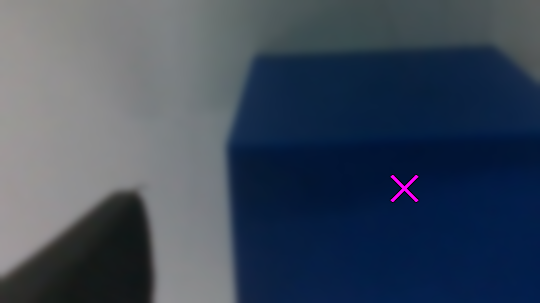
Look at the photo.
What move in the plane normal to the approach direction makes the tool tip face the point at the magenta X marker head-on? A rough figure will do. Right: 1 cm and up: 2 cm
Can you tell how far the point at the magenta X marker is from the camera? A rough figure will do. 10 cm
